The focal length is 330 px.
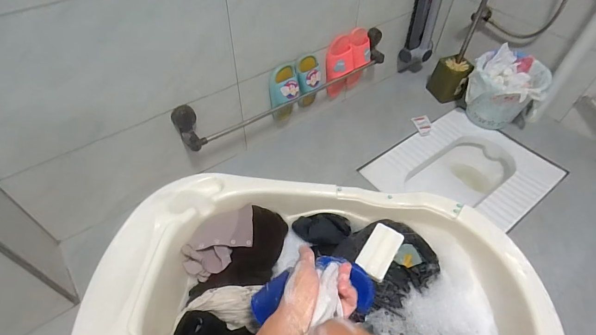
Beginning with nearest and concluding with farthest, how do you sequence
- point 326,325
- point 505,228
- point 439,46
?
1. point 326,325
2. point 505,228
3. point 439,46

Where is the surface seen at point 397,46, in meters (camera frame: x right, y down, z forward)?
(0.407, -0.496, 1.363)

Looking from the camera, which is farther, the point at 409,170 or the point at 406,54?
the point at 406,54

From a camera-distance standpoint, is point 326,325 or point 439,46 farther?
point 439,46

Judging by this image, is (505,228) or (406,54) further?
(406,54)

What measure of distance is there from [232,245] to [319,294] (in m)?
0.38

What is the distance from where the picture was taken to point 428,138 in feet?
4.02

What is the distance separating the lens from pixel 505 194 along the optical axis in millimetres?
1068

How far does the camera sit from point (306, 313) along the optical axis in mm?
355

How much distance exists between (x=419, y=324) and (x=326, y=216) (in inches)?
11.81

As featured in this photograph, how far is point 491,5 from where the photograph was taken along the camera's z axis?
4.213ft

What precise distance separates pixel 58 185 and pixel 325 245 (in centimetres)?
66.5

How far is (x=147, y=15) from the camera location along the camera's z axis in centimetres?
72.5

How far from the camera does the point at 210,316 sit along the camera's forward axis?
0.64m

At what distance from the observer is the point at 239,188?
2.606 ft

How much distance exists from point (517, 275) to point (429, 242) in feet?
0.61

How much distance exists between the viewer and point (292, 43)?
1.03m

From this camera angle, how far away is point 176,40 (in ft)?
2.61

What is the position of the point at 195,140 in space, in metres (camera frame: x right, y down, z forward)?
(-0.280, -0.073, 0.916)

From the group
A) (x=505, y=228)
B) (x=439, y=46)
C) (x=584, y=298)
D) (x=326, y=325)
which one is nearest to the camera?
(x=326, y=325)

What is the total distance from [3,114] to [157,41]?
331 mm

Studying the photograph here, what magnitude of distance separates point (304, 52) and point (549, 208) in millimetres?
901

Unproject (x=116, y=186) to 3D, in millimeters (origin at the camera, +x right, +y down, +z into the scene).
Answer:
(-506, 52, 934)
